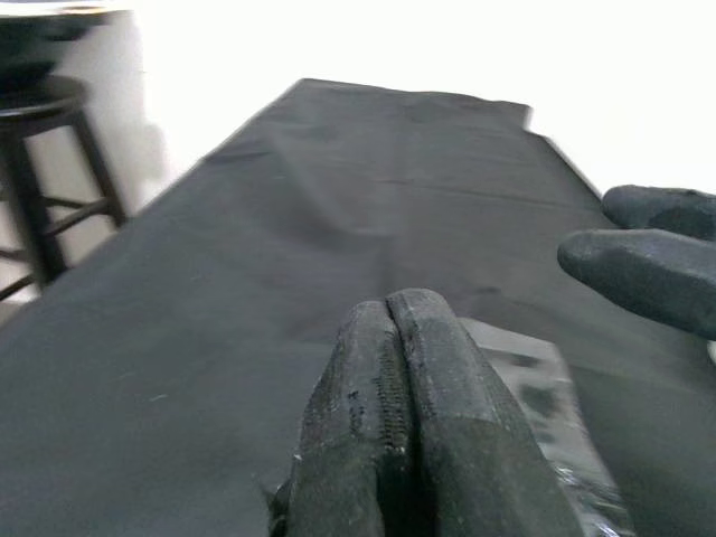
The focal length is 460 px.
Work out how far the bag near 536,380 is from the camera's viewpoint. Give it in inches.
8.3 inches
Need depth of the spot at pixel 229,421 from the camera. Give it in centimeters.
17.8 centimeters
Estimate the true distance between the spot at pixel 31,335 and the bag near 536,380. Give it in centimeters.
23.4 centimeters
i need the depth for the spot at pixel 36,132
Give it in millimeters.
746 millimeters
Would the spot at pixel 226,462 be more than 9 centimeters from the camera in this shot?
yep
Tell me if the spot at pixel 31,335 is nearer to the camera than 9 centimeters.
nope
